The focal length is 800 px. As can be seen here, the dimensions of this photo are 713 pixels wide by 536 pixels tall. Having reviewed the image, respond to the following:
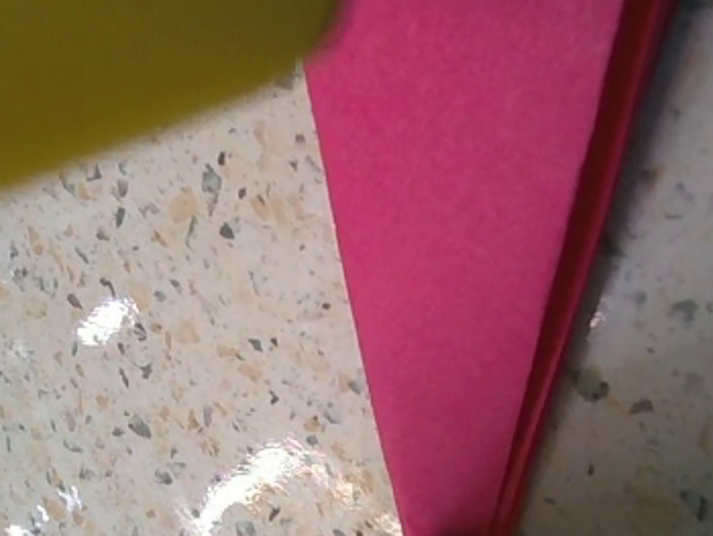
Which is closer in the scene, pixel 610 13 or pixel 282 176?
pixel 610 13

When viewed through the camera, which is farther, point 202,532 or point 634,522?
point 202,532

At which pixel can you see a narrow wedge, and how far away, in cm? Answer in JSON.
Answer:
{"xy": [481, 172], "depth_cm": 7.1}

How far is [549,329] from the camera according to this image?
0.075 metres

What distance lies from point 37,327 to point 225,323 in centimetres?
4.1

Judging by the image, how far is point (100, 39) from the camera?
0.035 meters

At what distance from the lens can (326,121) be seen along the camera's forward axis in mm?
78

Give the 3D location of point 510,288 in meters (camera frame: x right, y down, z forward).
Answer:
(0.014, 0.002, 0.074)

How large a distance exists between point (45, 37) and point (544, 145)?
0.146ft

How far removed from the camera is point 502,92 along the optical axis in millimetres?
68

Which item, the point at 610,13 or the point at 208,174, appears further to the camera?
the point at 208,174

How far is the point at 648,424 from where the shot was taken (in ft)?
0.240

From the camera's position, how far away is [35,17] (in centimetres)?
3.2

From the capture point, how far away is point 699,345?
0.069 metres

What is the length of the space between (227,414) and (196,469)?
12 mm

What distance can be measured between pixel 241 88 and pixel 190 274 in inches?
2.57

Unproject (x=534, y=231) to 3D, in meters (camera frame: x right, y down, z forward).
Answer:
(0.016, -0.003, 0.071)

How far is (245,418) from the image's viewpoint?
0.106 meters
